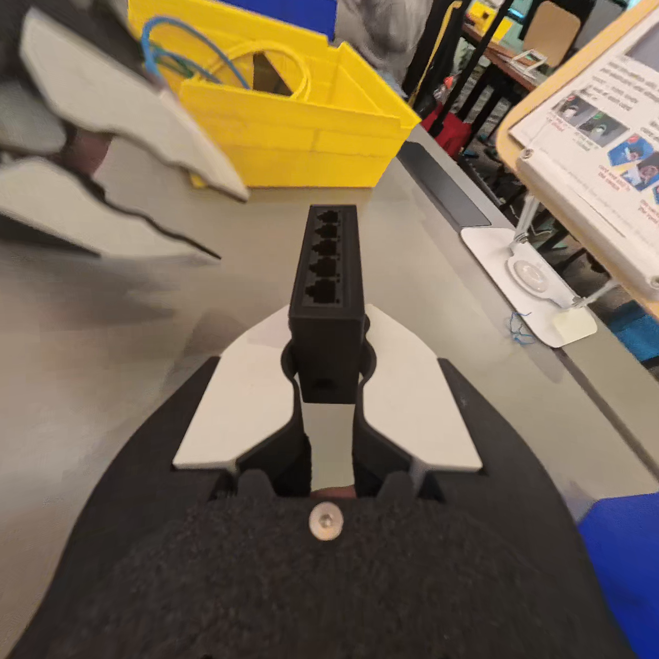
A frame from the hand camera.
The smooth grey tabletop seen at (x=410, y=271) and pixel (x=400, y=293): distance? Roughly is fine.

Around 0.05 metres.

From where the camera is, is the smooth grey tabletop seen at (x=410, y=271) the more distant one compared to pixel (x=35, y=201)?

Yes.

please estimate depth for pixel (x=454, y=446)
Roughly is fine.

Around 0.07 metres.

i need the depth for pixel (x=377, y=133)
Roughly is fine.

Around 0.34 metres.

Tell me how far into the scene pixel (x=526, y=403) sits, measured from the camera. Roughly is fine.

Around 0.30 metres.

